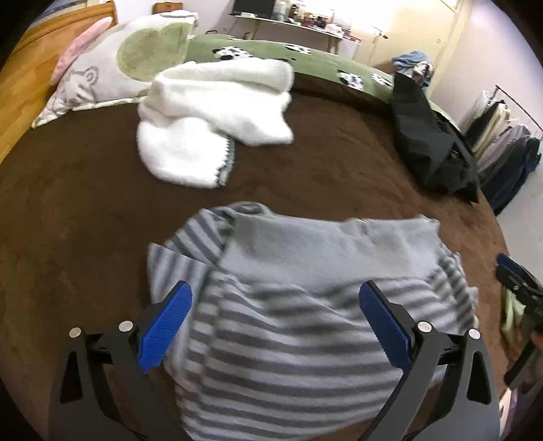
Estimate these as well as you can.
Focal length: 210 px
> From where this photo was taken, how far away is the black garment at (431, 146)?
Roughly 0.400 meters.
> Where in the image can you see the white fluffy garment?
(217, 112)
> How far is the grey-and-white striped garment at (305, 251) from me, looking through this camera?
Roughly 0.218 meters.
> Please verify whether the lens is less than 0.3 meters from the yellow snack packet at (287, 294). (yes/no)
Not in this picture.
